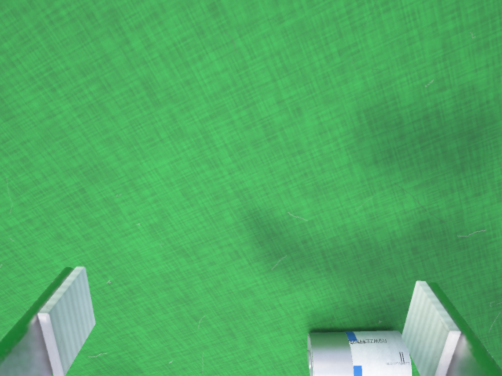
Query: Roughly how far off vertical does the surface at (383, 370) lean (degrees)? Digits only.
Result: 63
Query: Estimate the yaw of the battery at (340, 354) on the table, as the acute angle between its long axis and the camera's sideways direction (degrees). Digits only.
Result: 3
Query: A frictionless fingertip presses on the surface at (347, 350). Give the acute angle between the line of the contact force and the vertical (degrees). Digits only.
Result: 70
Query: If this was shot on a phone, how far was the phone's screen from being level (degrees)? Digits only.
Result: 28
